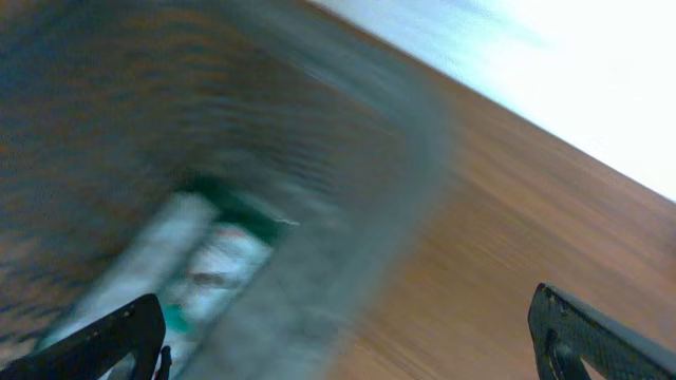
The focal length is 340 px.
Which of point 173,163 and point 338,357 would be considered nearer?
point 338,357

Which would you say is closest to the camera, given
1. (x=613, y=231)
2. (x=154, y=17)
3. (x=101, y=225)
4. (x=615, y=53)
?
(x=615, y=53)

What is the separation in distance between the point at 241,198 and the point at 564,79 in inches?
18.35

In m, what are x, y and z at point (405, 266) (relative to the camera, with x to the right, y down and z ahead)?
(0.087, 0.101, 0.458)

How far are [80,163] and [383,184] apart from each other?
1.406 ft

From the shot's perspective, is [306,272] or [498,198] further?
[498,198]

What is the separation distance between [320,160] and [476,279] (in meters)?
0.27

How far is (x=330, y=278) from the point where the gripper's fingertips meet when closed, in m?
0.36

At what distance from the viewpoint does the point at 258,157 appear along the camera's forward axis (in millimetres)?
504

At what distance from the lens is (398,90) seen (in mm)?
562

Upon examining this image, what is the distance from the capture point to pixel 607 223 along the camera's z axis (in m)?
0.49

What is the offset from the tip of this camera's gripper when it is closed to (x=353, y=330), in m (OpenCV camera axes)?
(0.018, 0.140, 0.330)

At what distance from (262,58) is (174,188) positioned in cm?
25.8

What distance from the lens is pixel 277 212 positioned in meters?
0.47

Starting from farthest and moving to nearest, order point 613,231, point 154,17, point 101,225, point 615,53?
1. point 154,17
2. point 613,231
3. point 101,225
4. point 615,53

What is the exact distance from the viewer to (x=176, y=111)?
52.1cm

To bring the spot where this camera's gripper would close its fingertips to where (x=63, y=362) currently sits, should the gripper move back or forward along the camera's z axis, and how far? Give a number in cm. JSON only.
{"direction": "back", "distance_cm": 3.3}

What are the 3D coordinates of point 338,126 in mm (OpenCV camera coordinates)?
(-2, -100, 532)

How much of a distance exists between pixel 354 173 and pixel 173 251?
0.27 meters

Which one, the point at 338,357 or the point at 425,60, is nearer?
the point at 338,357

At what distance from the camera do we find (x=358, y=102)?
0.55 metres

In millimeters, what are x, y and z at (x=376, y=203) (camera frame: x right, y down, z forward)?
(52, 17, 489)

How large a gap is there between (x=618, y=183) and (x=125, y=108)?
2.482 ft

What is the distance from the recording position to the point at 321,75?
56.6 centimetres

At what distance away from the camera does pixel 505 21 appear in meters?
0.44

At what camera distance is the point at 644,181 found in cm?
49.9

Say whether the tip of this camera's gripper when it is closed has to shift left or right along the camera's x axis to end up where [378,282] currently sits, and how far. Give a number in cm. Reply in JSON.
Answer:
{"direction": "right", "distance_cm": 5.2}
